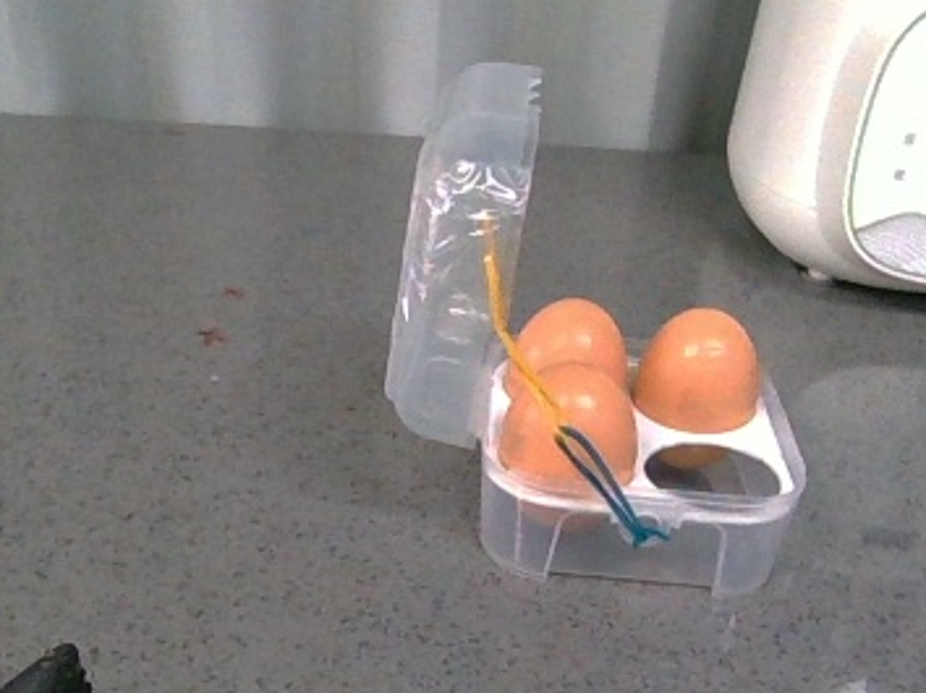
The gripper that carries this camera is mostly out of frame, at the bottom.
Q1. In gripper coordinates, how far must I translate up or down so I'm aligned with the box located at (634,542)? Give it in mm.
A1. You'd move 105mm down.

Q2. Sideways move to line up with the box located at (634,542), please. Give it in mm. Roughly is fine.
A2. Approximately 54mm to the right.

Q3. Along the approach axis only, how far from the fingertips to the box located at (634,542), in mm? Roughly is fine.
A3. Still 179mm.

